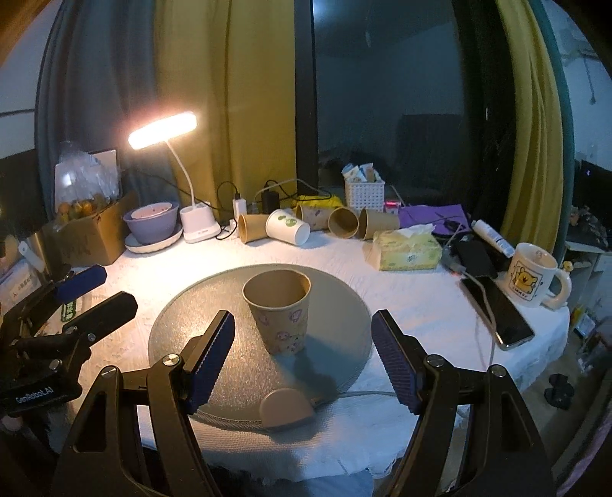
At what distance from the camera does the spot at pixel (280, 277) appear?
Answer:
0.269 meters
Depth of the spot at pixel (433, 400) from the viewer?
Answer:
0.052 meters
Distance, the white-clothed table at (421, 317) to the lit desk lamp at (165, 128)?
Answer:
0.570 meters
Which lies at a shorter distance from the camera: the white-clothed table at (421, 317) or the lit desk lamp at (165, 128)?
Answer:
the white-clothed table
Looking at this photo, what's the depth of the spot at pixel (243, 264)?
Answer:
0.461 meters
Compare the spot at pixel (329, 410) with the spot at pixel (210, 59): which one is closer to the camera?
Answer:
the spot at pixel (329, 410)
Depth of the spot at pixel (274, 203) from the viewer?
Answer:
0.611 meters
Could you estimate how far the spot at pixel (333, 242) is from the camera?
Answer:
0.530 meters
